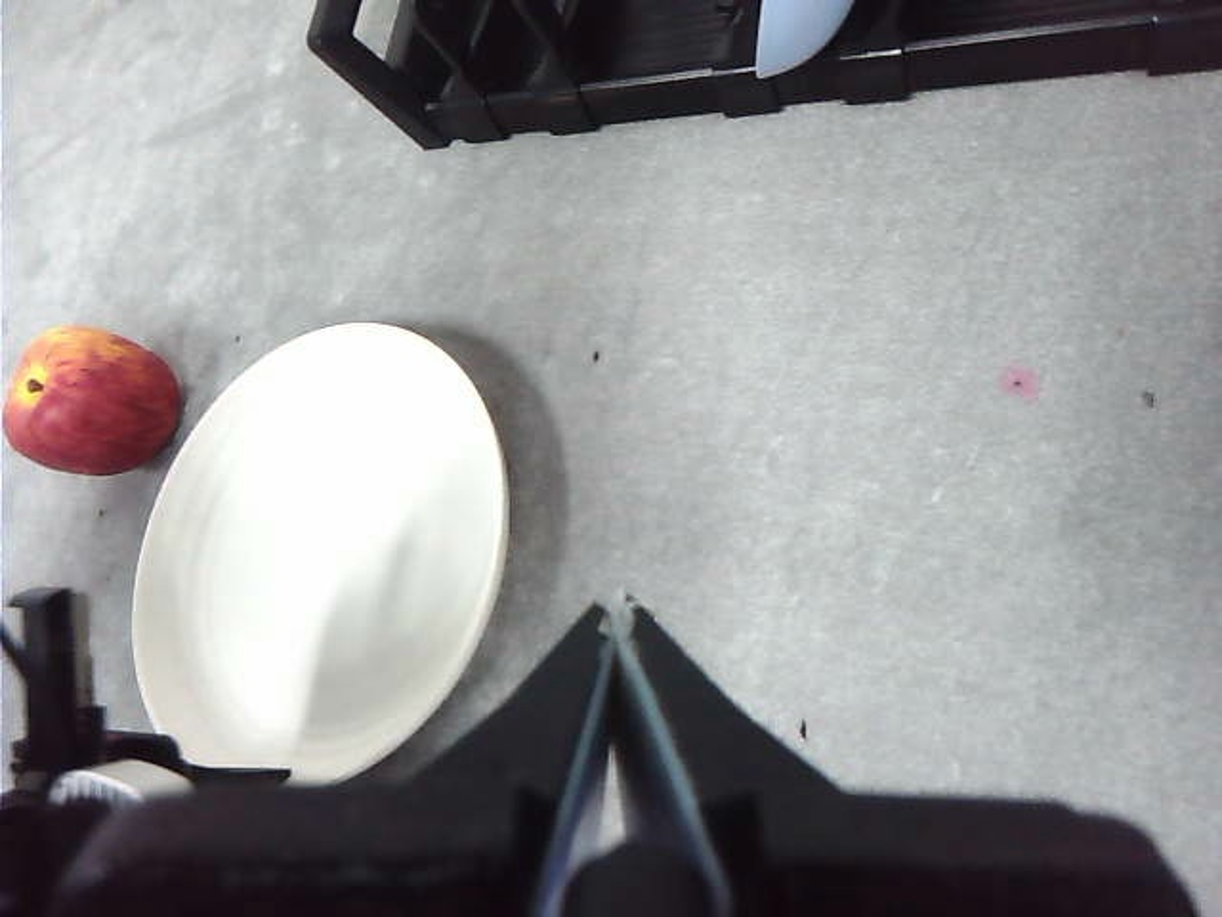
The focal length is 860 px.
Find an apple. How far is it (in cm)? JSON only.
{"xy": [84, 398], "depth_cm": 40.4}
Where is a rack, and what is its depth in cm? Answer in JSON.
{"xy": [632, 69], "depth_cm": 36.7}
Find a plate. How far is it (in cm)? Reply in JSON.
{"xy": [327, 545], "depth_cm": 39.2}
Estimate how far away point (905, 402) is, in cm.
29.7
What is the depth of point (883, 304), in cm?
30.9
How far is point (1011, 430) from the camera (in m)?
0.281
